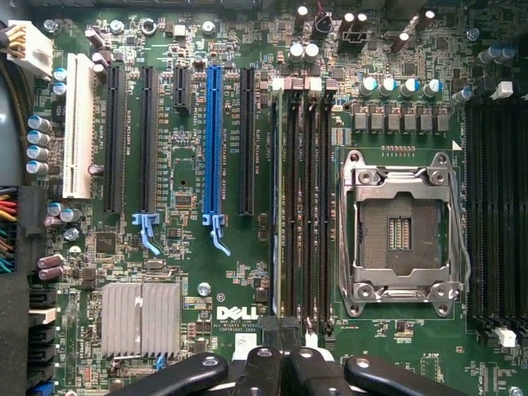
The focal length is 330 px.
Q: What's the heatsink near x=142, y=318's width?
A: About 4.5cm, judging by the image.
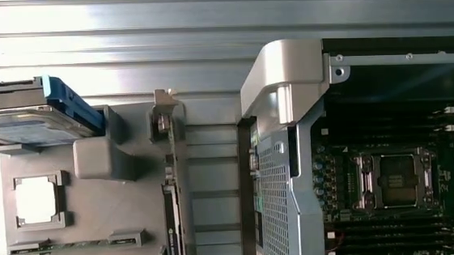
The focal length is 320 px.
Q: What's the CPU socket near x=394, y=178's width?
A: About 8.5cm, judging by the image.
